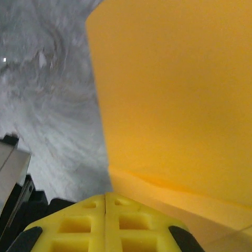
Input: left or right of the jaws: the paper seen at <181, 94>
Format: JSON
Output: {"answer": "right"}
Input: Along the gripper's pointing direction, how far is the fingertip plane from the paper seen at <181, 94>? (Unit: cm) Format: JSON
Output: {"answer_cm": 2}
